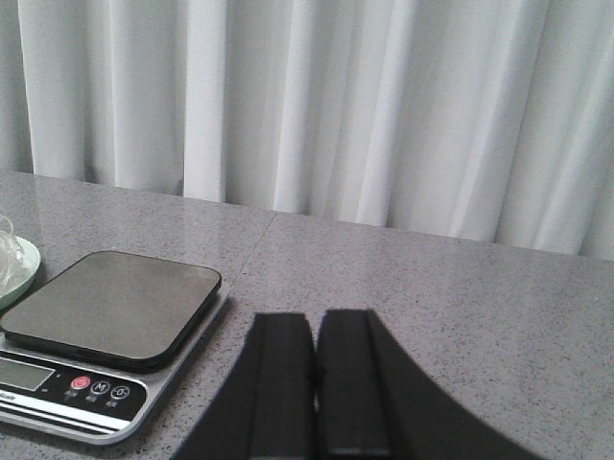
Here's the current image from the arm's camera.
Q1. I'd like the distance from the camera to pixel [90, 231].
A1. 59.9cm

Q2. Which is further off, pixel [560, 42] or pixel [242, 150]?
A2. Pixel [242, 150]

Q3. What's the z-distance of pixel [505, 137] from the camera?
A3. 66.0cm

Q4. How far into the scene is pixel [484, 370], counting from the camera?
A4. 42.1cm

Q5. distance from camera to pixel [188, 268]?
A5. 45.8cm

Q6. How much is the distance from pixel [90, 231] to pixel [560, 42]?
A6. 65.4cm

